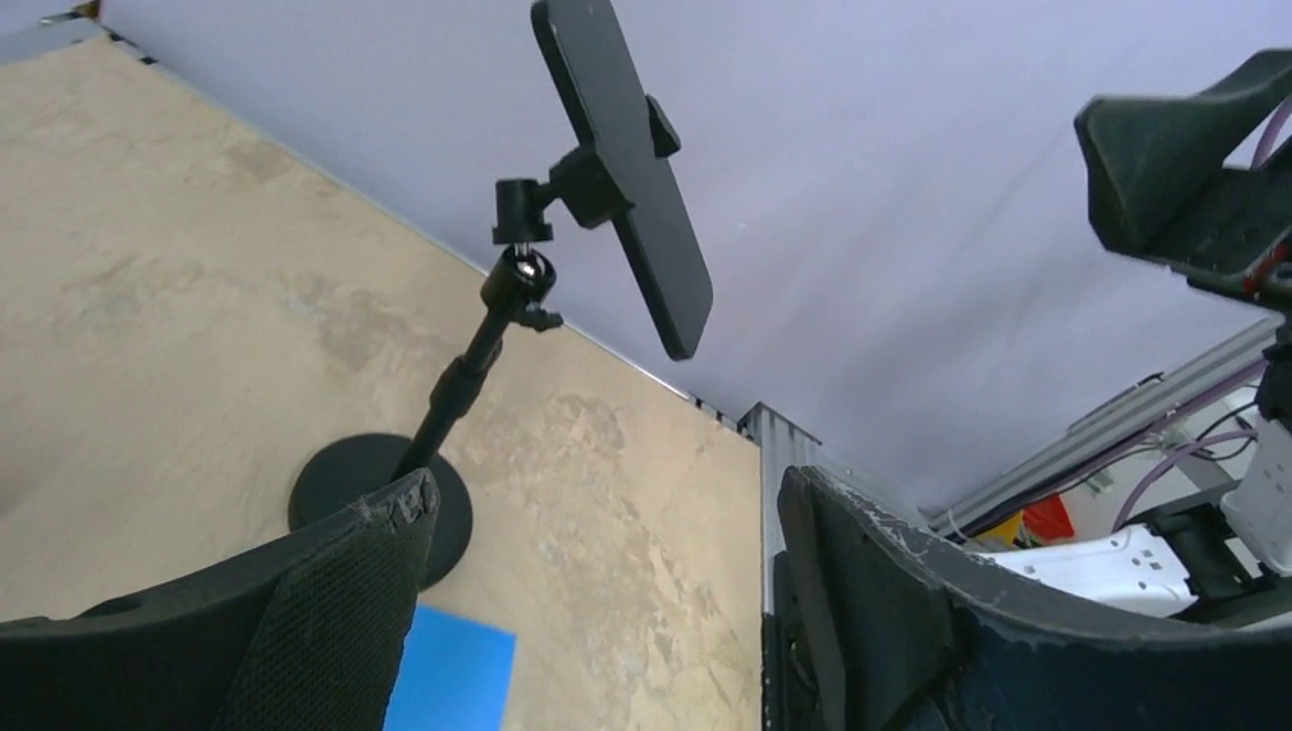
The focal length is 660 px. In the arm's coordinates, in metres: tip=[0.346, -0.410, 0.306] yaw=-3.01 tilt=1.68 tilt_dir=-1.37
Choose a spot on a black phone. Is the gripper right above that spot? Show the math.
Black phone: pixel (607, 102)
Going straight down, the gripper lands: below the image
Offset right in the image ≈ -0.028 m
Offset up in the image ≈ 0.146 m
Image right, in the arm's axes = (cos(yaw), sin(yaw)) = (cos(-3.01), sin(-3.01)) = (-0.991, -0.131)
Image up, in the arm's axes = (-sin(yaw), cos(yaw)) = (0.131, -0.991)
Move = offset right × image right + offset up × image up = -0.028 × (-0.991, -0.131) + 0.146 × (0.131, -0.991) = (0.047, -0.141) m
New position = tip + move = (0.346, -0.410) + (0.047, -0.141) = (0.393, -0.551) m
Length of the move = √(0.047² + (-0.141)²) = 0.149 m
Lined up (within 0.02 m)? 0.149 ≥ 0.02, so no
